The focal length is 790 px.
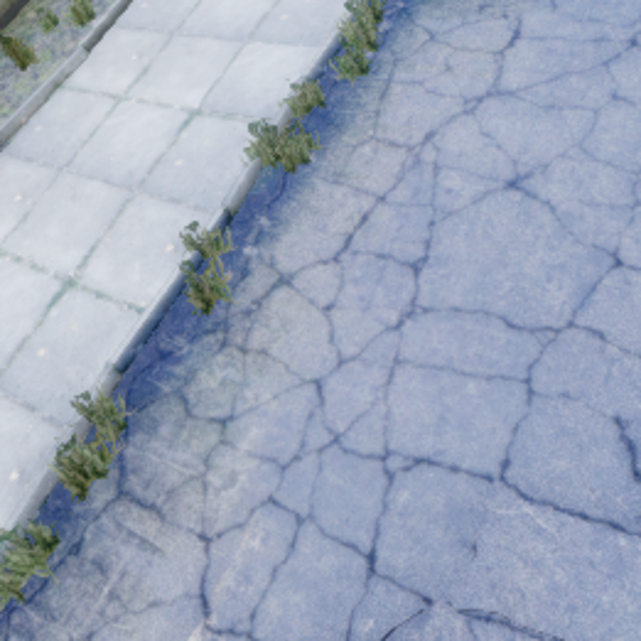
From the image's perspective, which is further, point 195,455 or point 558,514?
point 195,455

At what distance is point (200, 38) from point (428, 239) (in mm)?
3728

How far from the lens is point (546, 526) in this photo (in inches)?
179

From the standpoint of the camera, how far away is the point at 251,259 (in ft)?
19.9

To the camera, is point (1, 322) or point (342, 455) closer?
point (342, 455)

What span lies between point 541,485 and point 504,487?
19 cm

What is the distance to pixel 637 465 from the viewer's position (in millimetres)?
4606

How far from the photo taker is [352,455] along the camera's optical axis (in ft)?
16.6

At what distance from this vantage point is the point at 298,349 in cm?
554

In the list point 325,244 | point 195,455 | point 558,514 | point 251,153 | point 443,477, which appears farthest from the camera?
point 251,153

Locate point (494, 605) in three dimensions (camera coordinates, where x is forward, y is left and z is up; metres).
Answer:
(4.45, -0.83, -1.33)

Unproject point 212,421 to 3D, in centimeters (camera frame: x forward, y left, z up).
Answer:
(545, 74, -61)

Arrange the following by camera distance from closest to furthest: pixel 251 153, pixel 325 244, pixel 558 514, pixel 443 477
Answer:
1. pixel 558 514
2. pixel 443 477
3. pixel 325 244
4. pixel 251 153

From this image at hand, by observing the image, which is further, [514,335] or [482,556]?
[514,335]

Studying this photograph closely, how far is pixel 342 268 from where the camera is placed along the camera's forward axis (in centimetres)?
576

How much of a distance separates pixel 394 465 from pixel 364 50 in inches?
149

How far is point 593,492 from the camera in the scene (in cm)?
461

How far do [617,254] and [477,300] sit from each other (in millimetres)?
912

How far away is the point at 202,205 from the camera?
6.50 meters

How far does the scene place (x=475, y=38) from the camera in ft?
21.6

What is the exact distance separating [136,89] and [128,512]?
426 centimetres

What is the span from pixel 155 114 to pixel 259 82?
109 centimetres

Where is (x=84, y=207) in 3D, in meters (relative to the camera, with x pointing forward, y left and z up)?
(6.89, 2.14, 1.03)
